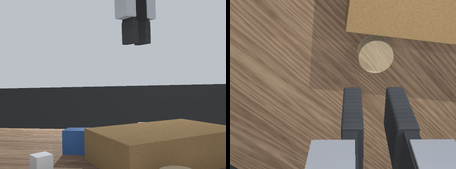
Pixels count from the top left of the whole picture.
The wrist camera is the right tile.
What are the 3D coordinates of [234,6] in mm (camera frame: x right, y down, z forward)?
(-144, -104, 268)

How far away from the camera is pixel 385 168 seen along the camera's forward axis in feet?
1.389

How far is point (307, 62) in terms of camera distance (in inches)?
12.15

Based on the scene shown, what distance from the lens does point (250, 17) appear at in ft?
0.902

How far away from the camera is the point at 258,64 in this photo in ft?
1.019

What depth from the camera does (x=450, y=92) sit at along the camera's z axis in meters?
0.336

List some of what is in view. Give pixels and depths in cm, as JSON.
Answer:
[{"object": "cylinder", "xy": [375, 53], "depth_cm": 27.2}]

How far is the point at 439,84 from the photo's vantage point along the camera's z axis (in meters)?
0.329

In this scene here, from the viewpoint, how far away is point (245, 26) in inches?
11.09

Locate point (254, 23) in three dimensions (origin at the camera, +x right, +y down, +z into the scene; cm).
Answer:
(-12.2, -8.4, 27.9)

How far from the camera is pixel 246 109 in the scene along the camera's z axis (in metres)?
0.351
